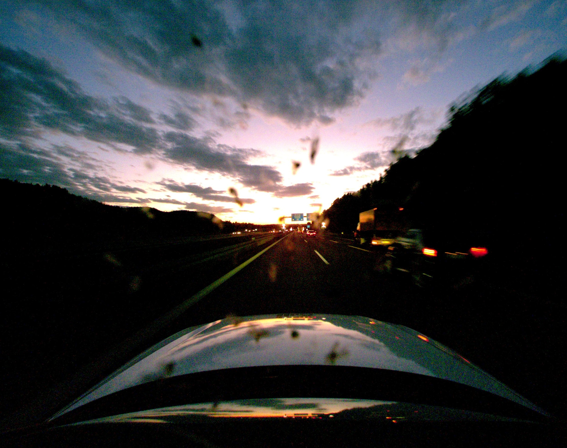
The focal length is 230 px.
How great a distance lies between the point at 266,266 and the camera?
930cm

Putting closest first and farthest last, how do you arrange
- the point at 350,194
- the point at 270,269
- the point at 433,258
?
the point at 433,258 < the point at 270,269 < the point at 350,194

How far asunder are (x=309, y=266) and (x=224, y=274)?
336 cm

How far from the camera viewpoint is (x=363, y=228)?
18519 millimetres

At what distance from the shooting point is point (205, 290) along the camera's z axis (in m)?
5.82

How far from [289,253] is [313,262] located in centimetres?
412

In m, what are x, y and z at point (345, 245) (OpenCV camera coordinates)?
(5.72, 1.97, 20.58)

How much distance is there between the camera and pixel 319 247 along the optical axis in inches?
734

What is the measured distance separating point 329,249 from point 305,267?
318 inches

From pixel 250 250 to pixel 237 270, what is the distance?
8.85 m

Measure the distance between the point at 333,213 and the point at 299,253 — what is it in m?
62.0

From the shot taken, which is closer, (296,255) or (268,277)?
(268,277)

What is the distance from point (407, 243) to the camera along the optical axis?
6234 millimetres

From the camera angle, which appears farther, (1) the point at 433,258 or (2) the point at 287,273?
(2) the point at 287,273

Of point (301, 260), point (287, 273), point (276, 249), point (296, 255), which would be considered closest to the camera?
point (287, 273)

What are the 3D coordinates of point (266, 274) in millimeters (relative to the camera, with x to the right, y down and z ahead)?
(-557, 1687, 7610)

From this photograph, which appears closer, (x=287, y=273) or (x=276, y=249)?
(x=287, y=273)

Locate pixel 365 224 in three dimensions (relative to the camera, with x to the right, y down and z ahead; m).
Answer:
(6.58, 0.05, 18.12)

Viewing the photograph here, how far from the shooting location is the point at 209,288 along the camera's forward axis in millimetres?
5923

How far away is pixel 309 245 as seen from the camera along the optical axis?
71.0 feet

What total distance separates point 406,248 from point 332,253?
815cm

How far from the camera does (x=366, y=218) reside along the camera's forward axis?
57.9ft

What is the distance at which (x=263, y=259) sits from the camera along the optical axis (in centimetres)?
1151
